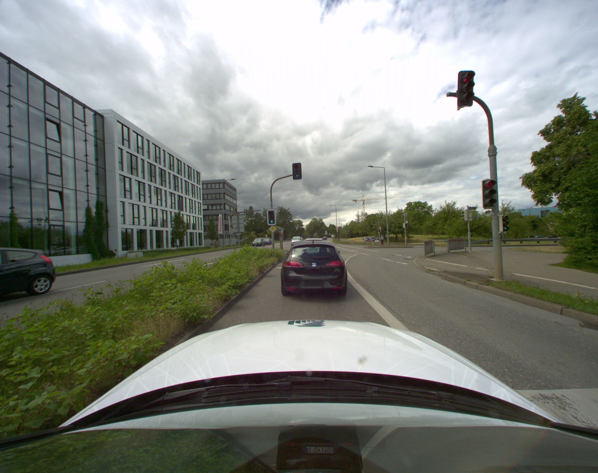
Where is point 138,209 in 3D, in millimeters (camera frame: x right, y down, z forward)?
(-24022, -3623, 32544)

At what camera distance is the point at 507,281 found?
6.04 metres

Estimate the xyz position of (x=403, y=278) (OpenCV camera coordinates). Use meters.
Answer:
(3.61, 1.53, 8.06)

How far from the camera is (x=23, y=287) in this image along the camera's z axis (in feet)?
20.4

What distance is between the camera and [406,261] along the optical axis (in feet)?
43.2

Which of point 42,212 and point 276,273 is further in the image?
point 42,212

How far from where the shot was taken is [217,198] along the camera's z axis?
234 feet

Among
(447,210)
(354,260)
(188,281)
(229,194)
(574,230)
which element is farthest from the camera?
(229,194)

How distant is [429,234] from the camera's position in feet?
192

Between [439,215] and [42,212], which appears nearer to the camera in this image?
[42,212]

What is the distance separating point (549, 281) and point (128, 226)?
39248 mm

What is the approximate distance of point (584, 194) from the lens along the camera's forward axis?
857cm

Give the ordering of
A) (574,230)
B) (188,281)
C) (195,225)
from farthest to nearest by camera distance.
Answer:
(195,225)
(574,230)
(188,281)

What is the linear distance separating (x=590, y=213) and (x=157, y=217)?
44.7m

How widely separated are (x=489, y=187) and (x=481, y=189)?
18 centimetres

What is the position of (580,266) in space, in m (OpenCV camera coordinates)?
(11.55, 1.29, 9.33)

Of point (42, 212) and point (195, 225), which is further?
point (195, 225)

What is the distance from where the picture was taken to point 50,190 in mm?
22524

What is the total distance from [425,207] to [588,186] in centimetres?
5531

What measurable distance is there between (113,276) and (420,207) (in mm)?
64815

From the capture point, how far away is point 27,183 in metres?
20.7

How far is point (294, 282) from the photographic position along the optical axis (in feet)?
17.3

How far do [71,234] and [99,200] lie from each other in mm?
5272
